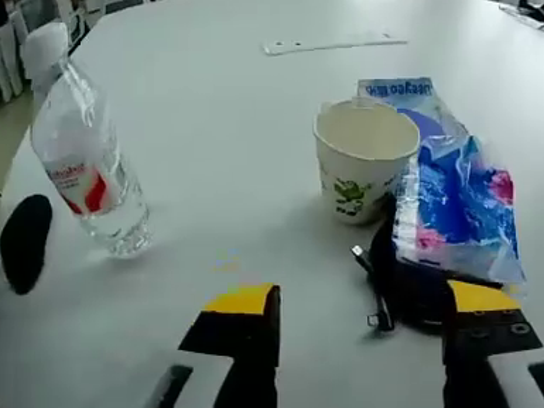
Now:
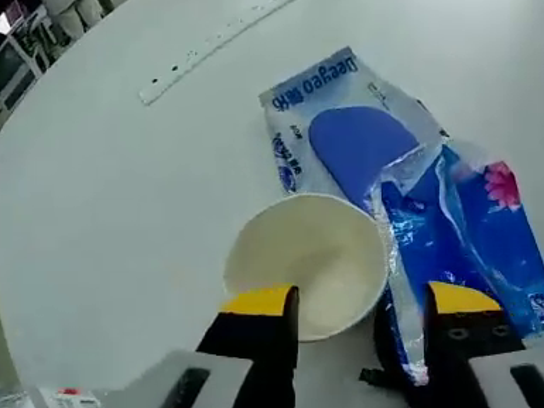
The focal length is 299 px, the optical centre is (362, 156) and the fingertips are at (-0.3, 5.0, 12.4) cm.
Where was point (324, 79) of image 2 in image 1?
[406, 90]
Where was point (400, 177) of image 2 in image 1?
[435, 147]
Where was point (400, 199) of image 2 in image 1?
[430, 162]
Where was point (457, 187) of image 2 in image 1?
[470, 166]
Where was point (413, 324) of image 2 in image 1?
[410, 234]
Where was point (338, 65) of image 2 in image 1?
[419, 86]
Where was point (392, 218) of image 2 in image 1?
[421, 171]
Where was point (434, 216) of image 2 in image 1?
[450, 182]
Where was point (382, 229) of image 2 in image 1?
[412, 169]
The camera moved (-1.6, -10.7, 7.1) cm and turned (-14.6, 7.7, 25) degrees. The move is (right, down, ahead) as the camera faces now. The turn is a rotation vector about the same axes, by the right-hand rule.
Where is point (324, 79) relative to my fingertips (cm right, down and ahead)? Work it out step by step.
In image 1: (406, 90)
Lens distortion: small
Corrected for the turn = (406, 90) rotated by (14.6, -7.7, -25) degrees = (316, 1)
Shift in y = 1 - 79 = -78 px
Pixels from centre = 1 - 156 = -155 px
Depth = (focal length * move down - pixels from centre * move ahead) / shift = (299 * (-10.7) - (-155) * 7.1) / (-78) = (-3199.3 - (-1100.5)) / (-78) = -2098.8 / (-78) = 26.9 cm
Right of the camera ≈ -3.5 cm
Down from the camera ≈ -7.1 cm
From the fingertips = (right, down, depth) - fingertips = (-3.5, -7.1, 26.9) - (-0.3, 5.0, 12.4) = (-3.2, -12.1, 14.5) cm
Between the fingers? no
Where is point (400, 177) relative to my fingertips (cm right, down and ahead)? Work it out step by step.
In image 1: (435, 147)
Lens distortion: small
Corrected for the turn = (435, 147) rotated by (14.6, -7.7, -25) degrees = (370, 49)
Shift in y = 49 - 177 = -128 px
Pixels from centre = 49 - 156 = -107 px
Depth = (focal length * move down - pixels from centre * move ahead) / shift = (299 * (-10.7) - (-107) * 7.1) / (-128) = (-3199.3 - (-759.7)) / (-128) = -2439.6 / (-128) = 19.1 cm
Right of the camera = (x - centre x) * depth / focal length = (400 - 362) * 19.1 / 299 = 2.4 cm
Down from the camera = (y - centre y) * depth / focal length = (177 - 156) * 19.1 / 299 = 1.3 cm
From the fingertips = (right, down, depth) - fingertips = (2.4, 1.3, 19.1) - (-0.3, 5.0, 12.4) = (2.7, -3.7, 6.7) cm
Between the fingers? no
